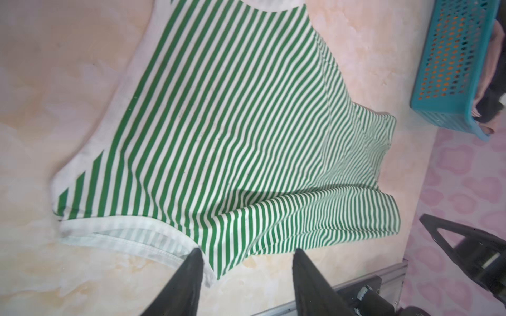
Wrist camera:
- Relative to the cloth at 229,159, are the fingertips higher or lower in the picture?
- Lower
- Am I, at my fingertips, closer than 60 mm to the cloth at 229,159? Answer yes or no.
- No
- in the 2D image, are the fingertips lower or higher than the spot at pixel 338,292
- Higher
